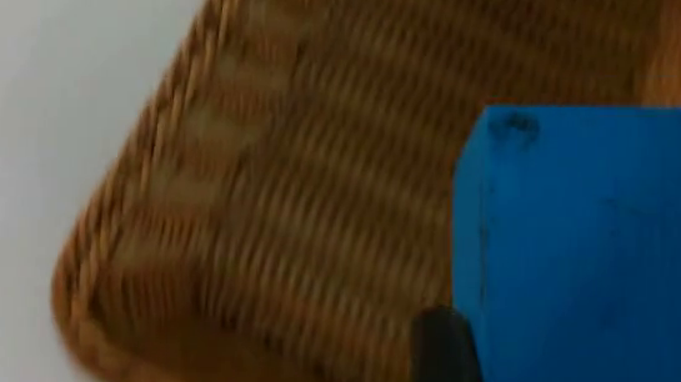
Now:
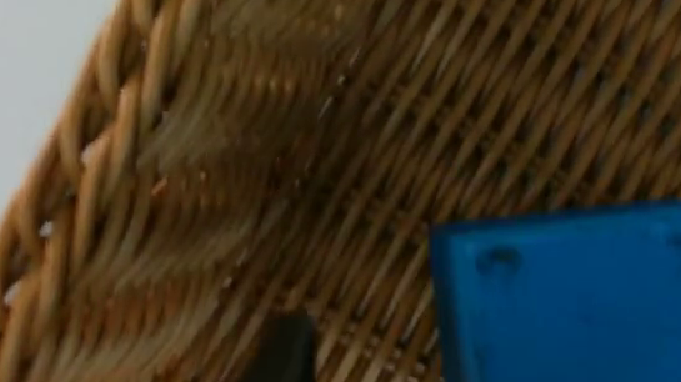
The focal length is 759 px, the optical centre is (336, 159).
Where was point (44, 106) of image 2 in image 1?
[181, 21]
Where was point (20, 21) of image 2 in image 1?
out of view
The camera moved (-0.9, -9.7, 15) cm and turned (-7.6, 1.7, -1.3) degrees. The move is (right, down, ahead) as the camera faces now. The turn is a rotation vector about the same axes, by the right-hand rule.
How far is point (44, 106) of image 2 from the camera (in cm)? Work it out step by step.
Same point in image 1: (181, 21)
Lens distortion: small
Corrected for the turn = (181, 21) rotated by (7.6, -1.7, 1.3) degrees = (156, -91)
Disparity in y = -91 - 106 = -197 px
Pixels from centre = -91 - 159 = -250 px
Depth = (focal length · move down - pixels from centre · move ahead) / disparity = (759 · (-9.7) - (-250) · 15) / (-197) = (-7362.3 - (-3750)) / (-197) = -3612.3 / (-197) = 18.3 cm
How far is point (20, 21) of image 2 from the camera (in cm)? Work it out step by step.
Same point in image 1: out of view, so can't triangulate
Depth by eye ≈ 18.2 cm
